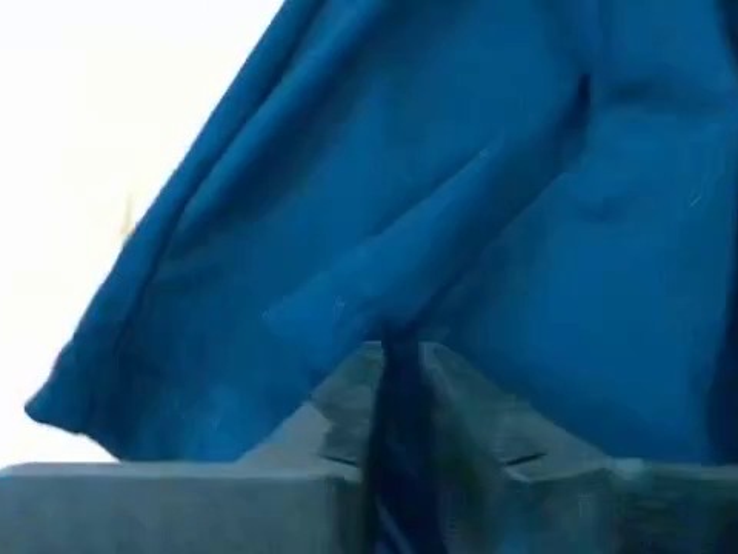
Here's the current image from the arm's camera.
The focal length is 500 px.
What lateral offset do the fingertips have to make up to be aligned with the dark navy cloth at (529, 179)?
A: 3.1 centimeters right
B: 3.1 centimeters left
A
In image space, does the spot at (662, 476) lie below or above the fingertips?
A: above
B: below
B
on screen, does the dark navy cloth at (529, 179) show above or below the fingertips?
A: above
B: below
A
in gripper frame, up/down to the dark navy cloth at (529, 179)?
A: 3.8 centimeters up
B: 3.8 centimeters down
A
